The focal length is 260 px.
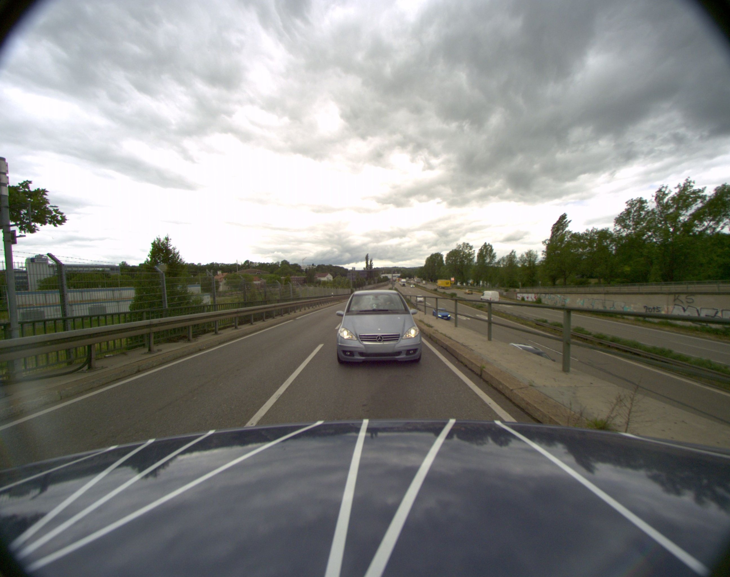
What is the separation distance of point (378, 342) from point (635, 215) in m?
63.2

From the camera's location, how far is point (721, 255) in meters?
31.3

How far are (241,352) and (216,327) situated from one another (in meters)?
2.23

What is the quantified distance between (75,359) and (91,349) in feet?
3.29

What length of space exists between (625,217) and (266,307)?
64.9m

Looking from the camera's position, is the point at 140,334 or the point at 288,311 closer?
the point at 140,334

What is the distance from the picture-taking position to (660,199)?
43342 mm

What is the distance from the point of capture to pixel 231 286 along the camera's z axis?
11628 mm

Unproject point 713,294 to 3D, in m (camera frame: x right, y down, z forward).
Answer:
(34.80, 0.28, 25.67)

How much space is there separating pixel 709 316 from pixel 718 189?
26.3m

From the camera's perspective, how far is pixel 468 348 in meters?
6.36

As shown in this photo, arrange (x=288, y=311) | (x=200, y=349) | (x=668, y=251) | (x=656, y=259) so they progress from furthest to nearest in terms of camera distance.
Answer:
(x=656, y=259)
(x=668, y=251)
(x=288, y=311)
(x=200, y=349)

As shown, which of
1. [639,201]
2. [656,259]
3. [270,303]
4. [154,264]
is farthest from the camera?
[656,259]

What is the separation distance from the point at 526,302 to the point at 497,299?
21.8 feet

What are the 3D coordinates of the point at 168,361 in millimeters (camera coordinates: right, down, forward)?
(-4639, 1645, 6000)

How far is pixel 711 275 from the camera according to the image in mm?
32619

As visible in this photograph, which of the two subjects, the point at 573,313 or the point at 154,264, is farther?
the point at 573,313

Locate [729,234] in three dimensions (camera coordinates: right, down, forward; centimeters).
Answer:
(4542, -714, 3212)

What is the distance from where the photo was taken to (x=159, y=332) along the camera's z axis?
21.0ft

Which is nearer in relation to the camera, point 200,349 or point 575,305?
point 200,349

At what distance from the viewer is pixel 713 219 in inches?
1449

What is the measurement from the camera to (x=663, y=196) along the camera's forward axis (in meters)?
43.6

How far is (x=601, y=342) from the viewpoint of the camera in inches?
862
